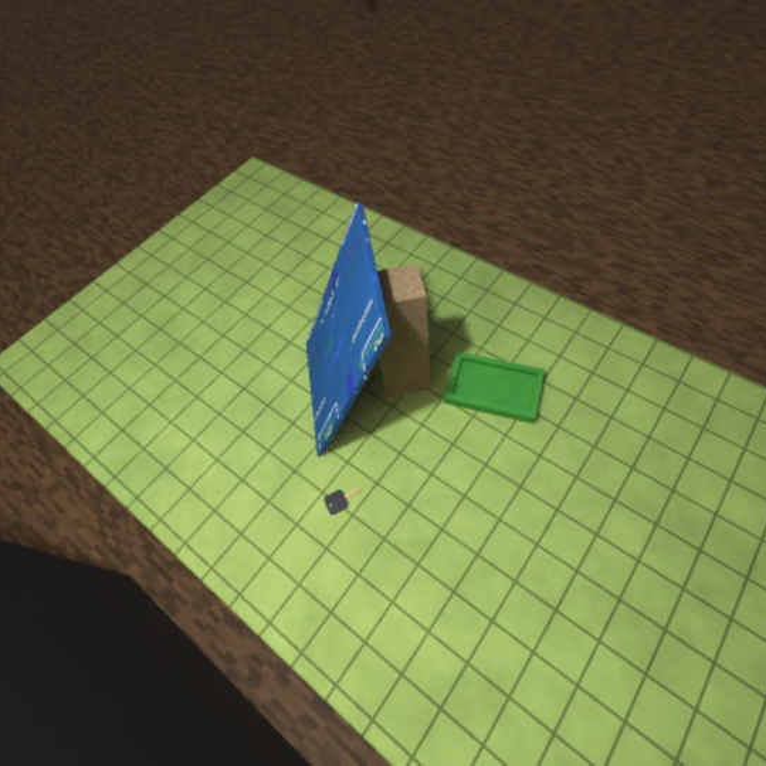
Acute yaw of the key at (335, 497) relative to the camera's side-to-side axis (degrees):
26
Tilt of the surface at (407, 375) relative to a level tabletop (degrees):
90
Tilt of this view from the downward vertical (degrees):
31
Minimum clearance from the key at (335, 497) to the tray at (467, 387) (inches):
5.7
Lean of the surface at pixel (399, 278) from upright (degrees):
90
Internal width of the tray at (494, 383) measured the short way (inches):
2.1
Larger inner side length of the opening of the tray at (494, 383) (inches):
3.7
